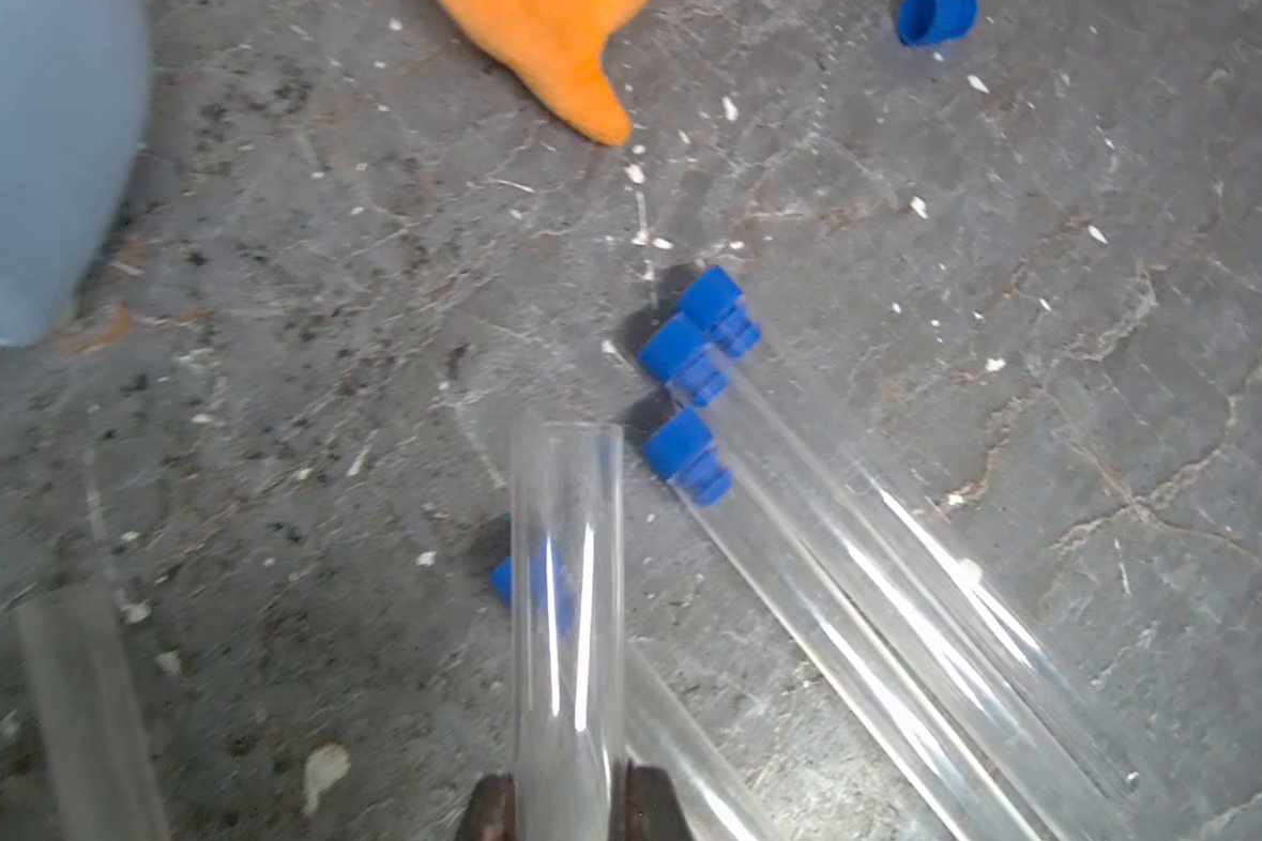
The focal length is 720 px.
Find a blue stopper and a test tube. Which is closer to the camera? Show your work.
Blue stopper: pixel (941, 10), depth ≈ 21.4 cm
Test tube: pixel (719, 487), depth ≈ 16.8 cm
Comparison: 16.8 < 21.4
Answer: test tube
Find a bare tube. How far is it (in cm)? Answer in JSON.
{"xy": [113, 822], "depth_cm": 14.1}
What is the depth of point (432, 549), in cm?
16.5
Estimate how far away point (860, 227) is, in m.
0.21
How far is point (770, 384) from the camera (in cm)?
18.7
